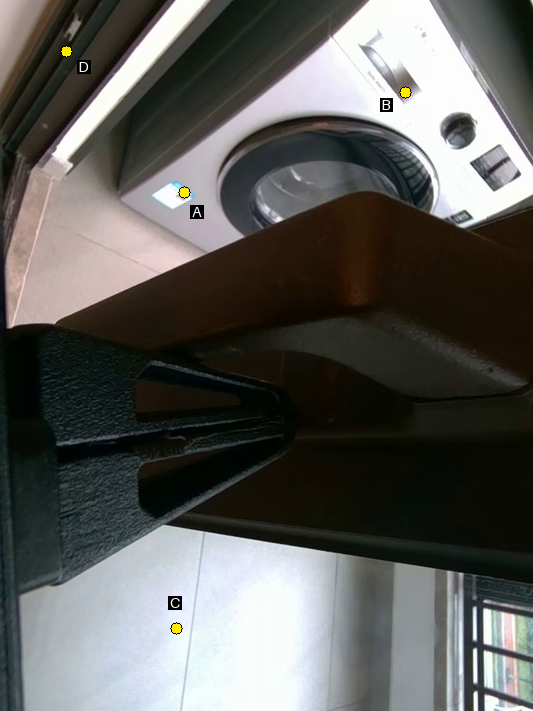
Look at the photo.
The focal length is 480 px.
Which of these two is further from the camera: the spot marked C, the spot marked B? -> the spot marked C
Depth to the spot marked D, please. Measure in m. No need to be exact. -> 0.82 m
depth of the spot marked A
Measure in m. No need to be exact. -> 1.14 m
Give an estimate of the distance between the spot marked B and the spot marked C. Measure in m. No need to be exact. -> 1.22 m
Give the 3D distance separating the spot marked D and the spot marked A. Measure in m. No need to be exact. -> 0.38 m
